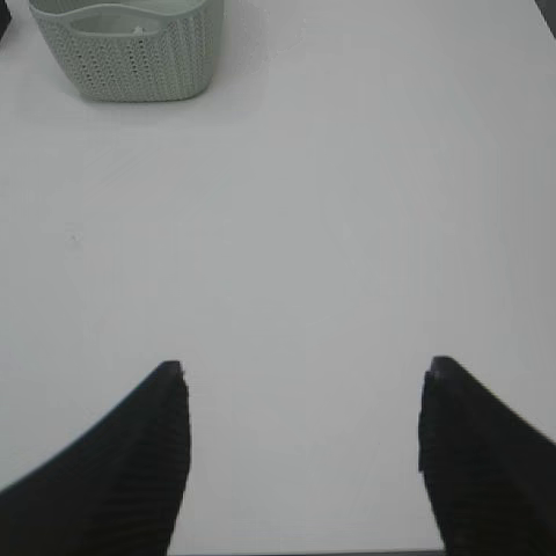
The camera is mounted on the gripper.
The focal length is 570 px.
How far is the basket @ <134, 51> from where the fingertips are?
about 42.2 cm
